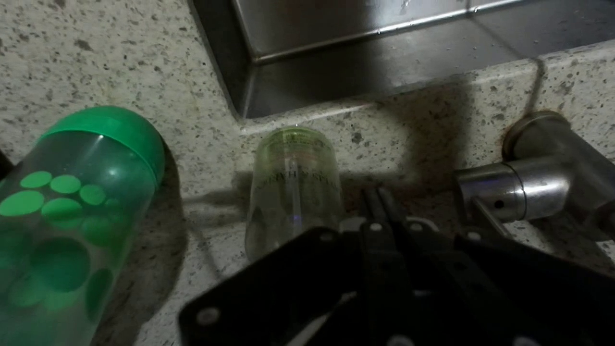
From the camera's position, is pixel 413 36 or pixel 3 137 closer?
pixel 3 137

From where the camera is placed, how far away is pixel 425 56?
0.348 meters

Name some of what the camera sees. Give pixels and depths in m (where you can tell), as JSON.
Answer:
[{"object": "glass jar", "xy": [295, 192]}, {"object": "lever", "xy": [492, 219], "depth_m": 0.251}, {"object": "faucet", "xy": [552, 177], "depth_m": 0.262}]

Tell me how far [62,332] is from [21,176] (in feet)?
0.318

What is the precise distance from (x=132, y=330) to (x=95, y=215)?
0.535 feet

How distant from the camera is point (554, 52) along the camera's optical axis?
0.300 m

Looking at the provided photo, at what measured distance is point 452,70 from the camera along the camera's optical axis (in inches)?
12.28

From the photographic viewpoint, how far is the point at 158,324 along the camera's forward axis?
1.020 ft

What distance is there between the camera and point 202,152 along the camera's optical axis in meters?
0.315

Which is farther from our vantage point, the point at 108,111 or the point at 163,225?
the point at 163,225

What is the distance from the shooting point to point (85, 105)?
286 millimetres

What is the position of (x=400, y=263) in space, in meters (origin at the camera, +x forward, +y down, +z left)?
(0.099, 0.025, -0.025)

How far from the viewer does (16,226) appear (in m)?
0.173

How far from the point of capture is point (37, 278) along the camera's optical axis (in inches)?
6.34

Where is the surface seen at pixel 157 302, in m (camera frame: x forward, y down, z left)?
(0.330, 0.121, 0.143)

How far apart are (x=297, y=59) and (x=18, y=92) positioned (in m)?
0.262

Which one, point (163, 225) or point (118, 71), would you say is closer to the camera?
point (118, 71)

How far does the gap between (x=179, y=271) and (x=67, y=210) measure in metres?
0.179
